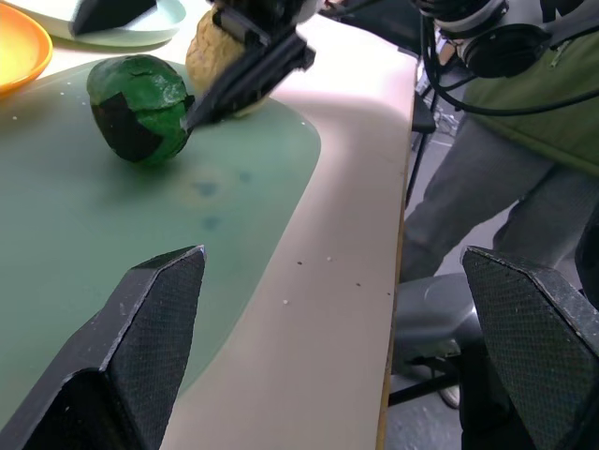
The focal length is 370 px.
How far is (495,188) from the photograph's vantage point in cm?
77.6

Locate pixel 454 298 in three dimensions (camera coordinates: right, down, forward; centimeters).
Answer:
(16.9, 7.9, 40.3)

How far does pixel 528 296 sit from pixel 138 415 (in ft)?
0.253

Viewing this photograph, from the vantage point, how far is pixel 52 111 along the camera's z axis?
0.247m

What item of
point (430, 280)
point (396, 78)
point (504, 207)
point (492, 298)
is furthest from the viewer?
point (504, 207)

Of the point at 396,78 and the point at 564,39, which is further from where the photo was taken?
the point at 396,78

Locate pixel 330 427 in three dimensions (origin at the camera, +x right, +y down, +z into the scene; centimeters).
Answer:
(1.3, 8.6, 15.6)

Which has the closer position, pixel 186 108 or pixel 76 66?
pixel 186 108

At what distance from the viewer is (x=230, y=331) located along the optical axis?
17.3 cm

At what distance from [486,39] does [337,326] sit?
10.55 inches

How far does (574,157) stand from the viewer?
2.150ft

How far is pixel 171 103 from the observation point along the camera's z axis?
20.2 cm

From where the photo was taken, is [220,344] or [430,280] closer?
[220,344]

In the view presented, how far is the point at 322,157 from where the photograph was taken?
0.312 metres

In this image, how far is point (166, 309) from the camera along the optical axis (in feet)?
0.249

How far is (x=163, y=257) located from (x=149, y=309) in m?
0.018

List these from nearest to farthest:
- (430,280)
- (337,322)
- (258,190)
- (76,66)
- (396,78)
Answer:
(337,322) < (258,190) < (76,66) < (430,280) < (396,78)

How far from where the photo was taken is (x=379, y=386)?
0.580 feet

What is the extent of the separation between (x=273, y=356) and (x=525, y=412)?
0.114 metres

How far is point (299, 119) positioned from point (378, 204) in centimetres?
11.7

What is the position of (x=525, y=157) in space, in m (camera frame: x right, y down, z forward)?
(0.439, -0.134, 0.714)

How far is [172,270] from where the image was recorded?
0.263 ft

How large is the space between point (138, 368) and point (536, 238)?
0.899 m
